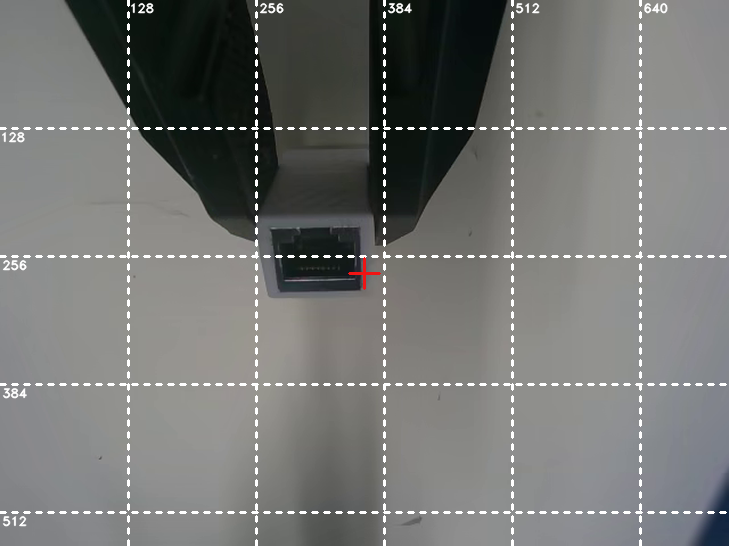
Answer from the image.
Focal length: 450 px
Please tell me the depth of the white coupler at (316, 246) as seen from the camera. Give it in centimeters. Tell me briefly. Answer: It's roughly 8.0 cm from the lens.
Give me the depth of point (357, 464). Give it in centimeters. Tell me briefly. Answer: It's roughly 14.4 cm from the lens.
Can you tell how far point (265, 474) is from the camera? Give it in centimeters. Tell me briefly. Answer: It's about 14.3 cm away.
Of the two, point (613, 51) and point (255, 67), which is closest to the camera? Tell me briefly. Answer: point (255, 67)
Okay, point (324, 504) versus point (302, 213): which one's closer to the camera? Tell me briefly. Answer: Point (302, 213) is nearer the lens.
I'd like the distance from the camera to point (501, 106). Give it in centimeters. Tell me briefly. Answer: It's 11.0 cm away.
